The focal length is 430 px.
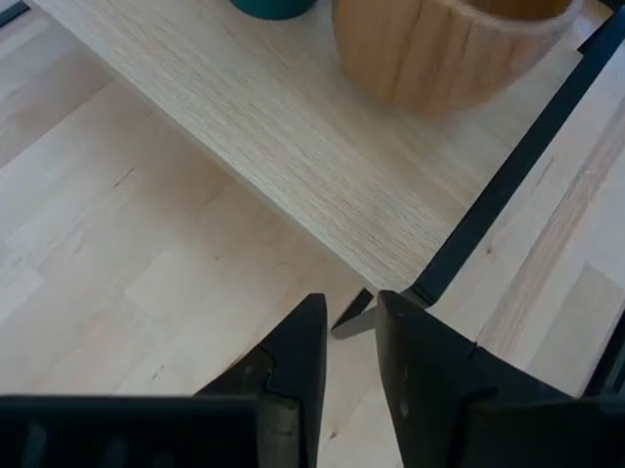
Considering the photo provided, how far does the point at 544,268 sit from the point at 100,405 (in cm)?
39.8

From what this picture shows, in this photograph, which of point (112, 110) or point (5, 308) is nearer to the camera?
point (5, 308)

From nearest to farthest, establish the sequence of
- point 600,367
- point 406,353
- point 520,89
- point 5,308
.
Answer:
1. point 406,353
2. point 520,89
3. point 5,308
4. point 600,367

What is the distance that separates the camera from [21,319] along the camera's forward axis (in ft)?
0.960

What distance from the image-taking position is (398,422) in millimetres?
75

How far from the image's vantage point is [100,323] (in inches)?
11.84

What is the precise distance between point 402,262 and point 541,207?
0.257 metres

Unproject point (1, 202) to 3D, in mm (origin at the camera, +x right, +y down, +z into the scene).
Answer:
(-238, -24, 316)

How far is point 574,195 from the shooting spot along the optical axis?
396 millimetres

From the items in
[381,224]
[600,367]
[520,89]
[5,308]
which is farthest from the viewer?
[600,367]

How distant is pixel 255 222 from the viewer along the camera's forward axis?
1.129 feet

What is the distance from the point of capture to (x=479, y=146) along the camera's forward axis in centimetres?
22.3

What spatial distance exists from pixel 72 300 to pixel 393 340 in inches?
11.64

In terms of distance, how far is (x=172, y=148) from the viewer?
1.159ft

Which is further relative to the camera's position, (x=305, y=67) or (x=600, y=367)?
(x=600, y=367)

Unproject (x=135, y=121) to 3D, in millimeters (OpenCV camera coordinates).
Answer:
(-150, -96, 356)

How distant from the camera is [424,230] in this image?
20.1 centimetres

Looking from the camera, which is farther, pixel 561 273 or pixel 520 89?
pixel 561 273

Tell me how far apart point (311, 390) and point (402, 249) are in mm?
139

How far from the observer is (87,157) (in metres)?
0.339

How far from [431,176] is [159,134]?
0.798 feet

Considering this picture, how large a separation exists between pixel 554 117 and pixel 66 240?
0.327 meters

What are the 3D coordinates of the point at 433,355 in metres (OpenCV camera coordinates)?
(0.020, 0.021, 0.072)
